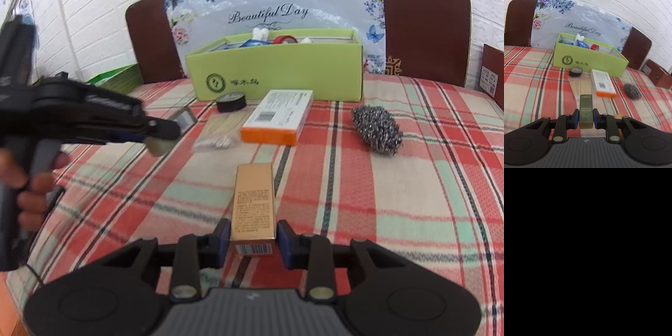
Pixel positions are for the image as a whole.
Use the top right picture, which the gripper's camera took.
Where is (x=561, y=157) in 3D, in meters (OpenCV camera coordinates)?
(-0.014, 0.041, 0.040)

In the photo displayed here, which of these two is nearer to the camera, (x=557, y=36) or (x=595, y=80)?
(x=595, y=80)

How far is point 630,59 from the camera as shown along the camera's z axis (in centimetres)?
55.2

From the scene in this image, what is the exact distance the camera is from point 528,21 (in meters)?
0.300

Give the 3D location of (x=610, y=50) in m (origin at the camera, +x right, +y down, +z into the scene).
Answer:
(0.116, -0.174, 0.465)

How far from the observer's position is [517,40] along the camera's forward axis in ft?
1.123

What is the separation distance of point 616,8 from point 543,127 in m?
0.536

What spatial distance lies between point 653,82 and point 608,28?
1.461 feet

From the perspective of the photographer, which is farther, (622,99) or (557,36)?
(557,36)

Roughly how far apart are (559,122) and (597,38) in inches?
17.35

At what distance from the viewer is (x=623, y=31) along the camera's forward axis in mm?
424

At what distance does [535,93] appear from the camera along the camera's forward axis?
0.687ft

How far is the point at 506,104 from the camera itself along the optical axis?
6.01 inches

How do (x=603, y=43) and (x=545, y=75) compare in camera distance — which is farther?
(x=603, y=43)

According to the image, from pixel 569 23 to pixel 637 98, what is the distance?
0.410 meters

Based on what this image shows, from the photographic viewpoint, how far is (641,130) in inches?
2.36

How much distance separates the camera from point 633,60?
0.555 metres
